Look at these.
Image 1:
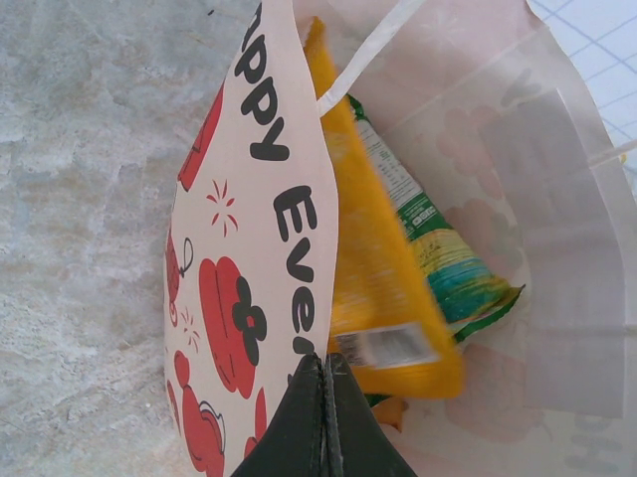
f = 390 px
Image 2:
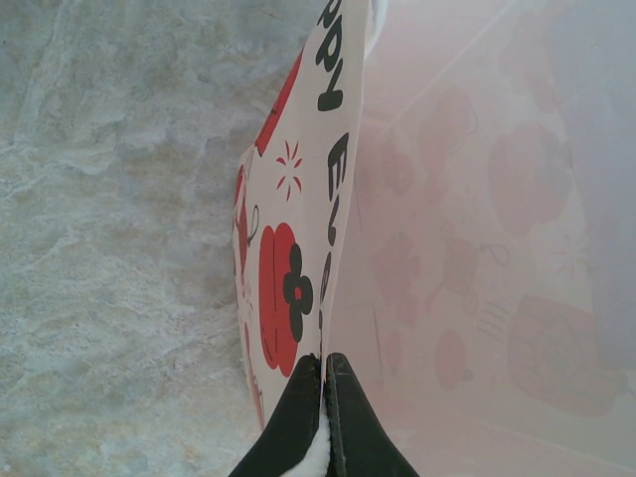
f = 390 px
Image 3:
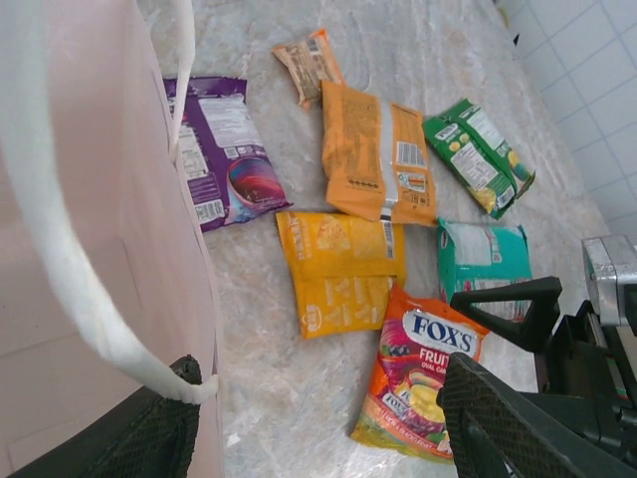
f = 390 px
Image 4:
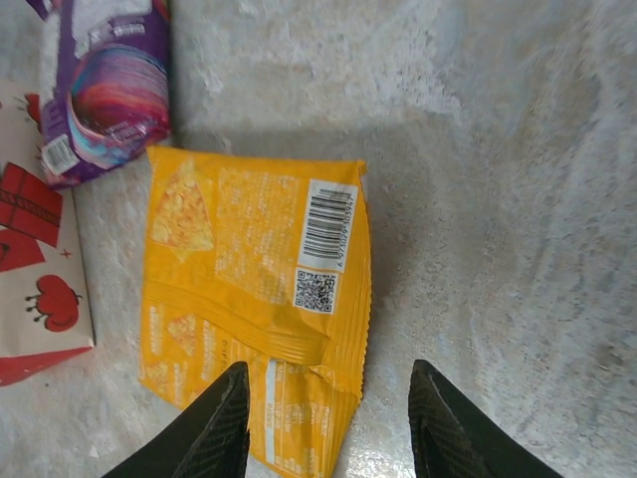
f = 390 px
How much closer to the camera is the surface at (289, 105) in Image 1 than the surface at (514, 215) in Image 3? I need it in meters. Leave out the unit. 0.459
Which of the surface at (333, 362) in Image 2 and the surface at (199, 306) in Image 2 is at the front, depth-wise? surface at (333, 362) in Image 2
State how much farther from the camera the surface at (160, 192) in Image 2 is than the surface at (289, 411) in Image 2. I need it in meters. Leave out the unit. 0.259
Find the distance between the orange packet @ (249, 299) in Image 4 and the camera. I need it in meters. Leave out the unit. 0.151
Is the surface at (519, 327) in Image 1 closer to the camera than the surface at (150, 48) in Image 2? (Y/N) Y
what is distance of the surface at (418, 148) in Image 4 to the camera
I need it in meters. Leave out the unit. 0.141
